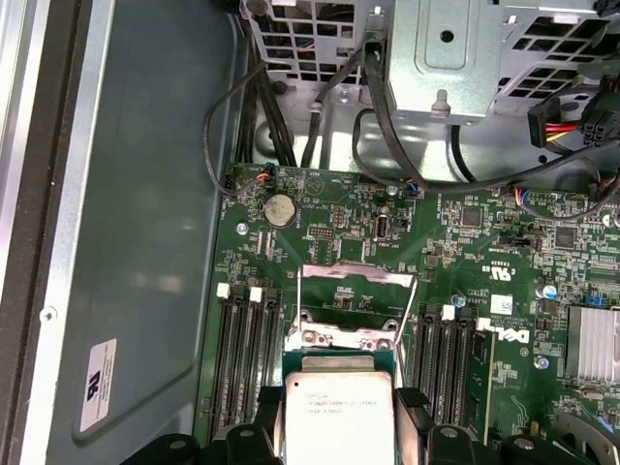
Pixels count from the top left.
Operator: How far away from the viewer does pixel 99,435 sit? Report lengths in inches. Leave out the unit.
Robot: 5.7
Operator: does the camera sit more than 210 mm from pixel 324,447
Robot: No
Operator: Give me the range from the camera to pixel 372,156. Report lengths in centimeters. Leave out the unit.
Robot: 26.6
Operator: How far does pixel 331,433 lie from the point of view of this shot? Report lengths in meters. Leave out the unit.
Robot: 0.147
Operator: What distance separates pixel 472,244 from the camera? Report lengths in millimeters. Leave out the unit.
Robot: 243
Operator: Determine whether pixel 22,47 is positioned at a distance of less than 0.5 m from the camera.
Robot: Yes
